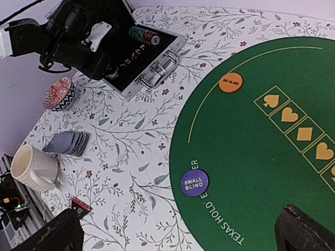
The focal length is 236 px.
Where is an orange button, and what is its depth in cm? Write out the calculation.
Pixel: (230, 83)
Edge pixels: (219, 88), (241, 77)
Span in pixels = √((241 − 219)² + (88 − 77)²) = 25 px
Physical span ≈ 5.1 cm
Depth = focal length × physical span ÷ span in pixels = 236 × 5.1 ÷ 25 = 48.1 cm
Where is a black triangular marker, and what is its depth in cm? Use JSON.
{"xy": [79, 206], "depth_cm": 42.1}
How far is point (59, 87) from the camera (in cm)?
65.8
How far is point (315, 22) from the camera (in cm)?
47.3
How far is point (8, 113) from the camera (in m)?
0.648
